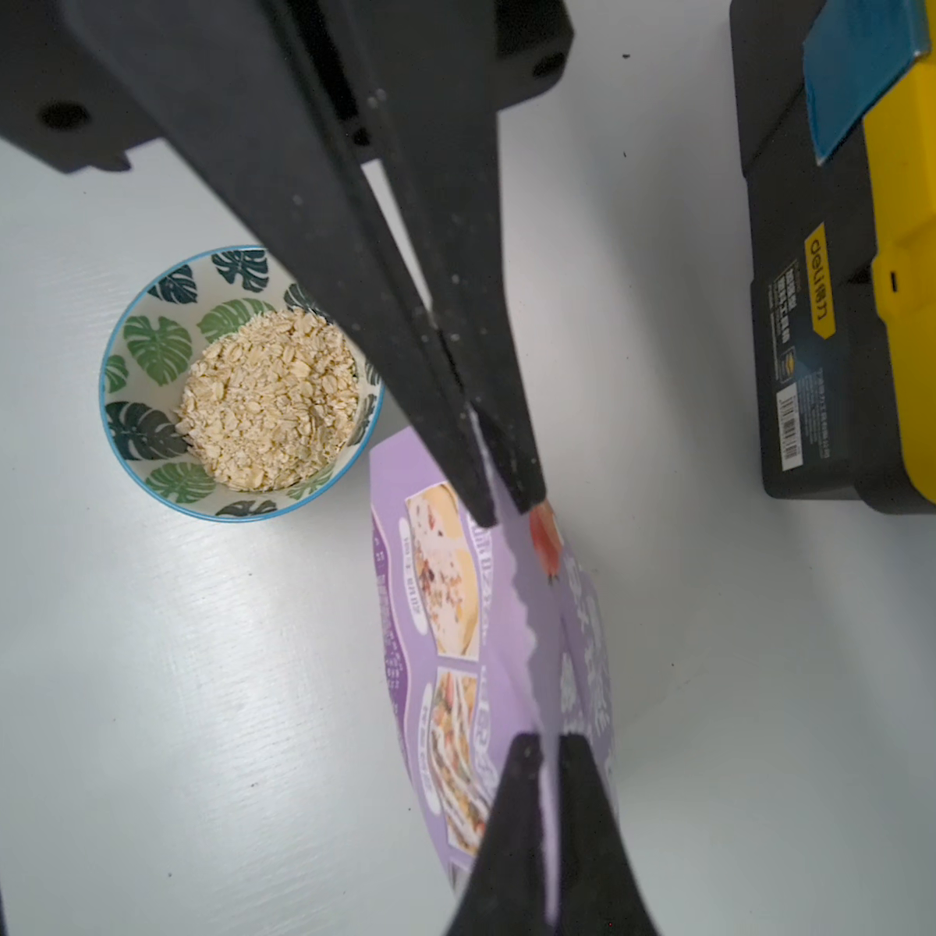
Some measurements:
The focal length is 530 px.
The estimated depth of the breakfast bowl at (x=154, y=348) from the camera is 0.249 m.
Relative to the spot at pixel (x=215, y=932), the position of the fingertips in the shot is higher.
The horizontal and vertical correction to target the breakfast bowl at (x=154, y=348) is 0.188 m left and 0.021 m up.
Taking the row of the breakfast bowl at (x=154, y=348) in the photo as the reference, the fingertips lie below it.
